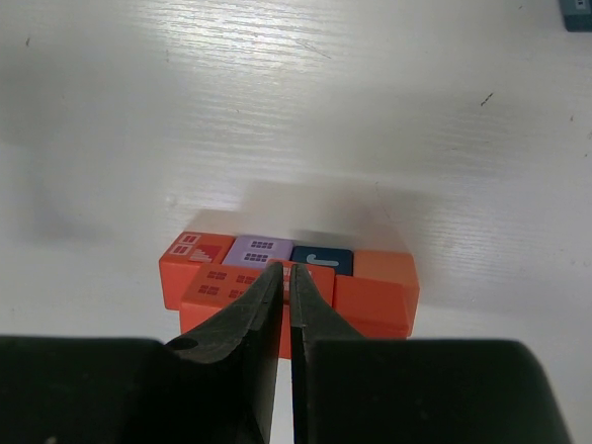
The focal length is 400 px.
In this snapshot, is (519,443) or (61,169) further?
(61,169)

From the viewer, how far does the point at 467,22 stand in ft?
0.498

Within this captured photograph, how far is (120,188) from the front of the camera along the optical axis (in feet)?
0.674

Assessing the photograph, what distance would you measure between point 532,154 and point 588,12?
57 mm

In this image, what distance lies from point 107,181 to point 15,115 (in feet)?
0.173

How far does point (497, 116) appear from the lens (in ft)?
0.542

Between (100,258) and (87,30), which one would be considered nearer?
(87,30)

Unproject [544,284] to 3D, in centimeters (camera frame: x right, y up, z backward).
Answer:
(12.5, -3.1, -19.6)

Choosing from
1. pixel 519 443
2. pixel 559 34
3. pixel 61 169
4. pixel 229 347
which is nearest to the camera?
pixel 519 443

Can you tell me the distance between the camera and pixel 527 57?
0.505 ft

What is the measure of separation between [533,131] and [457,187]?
38 mm

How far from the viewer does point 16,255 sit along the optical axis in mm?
235

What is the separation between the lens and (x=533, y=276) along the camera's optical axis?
195 millimetres

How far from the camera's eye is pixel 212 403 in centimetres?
4.8

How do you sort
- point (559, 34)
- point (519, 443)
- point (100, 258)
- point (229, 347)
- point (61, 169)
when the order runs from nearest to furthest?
1. point (519, 443)
2. point (229, 347)
3. point (559, 34)
4. point (61, 169)
5. point (100, 258)

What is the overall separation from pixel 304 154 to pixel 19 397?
16.2 centimetres

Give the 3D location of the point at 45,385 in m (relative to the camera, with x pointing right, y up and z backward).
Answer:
(-0.020, -0.013, -0.031)

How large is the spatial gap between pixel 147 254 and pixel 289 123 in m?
0.110

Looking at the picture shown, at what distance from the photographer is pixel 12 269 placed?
24.0 cm

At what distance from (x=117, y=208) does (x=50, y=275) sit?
71mm

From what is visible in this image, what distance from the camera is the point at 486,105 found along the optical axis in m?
0.164

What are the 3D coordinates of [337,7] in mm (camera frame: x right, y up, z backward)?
(16, 85, -156)

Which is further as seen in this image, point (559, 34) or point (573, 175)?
point (573, 175)
